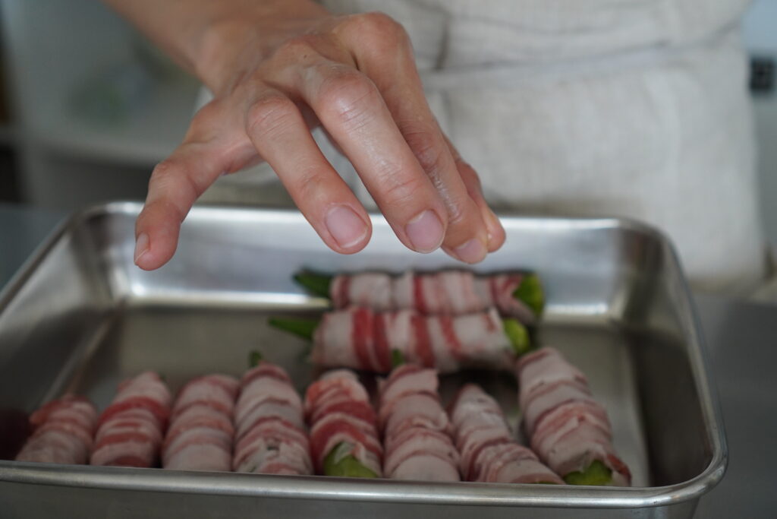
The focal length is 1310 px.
Input: how far away is the bacon-wrapped roll at (410, 339) from the camera in this shot
I need it in millimetres.
Output: approximately 493 mm
Input: Width of the bacon-wrapped roll at (410, 339) please. I need it in millimetres.
Output: approximately 19 mm
Input: How far does the camera sit from the striped pink and white meat at (432, 293)? I need it in millimetres.
Output: approximately 513 mm
Input: How long do you think the bacon-wrapped roll at (410, 339) is? I need it in millimetres.
Output: approximately 97 mm
Input: What's the distance between the bacon-wrapped roll at (410, 339) and the striped pink and white meat at (432, 293)? I need it in millimetres.
Output: approximately 27 mm
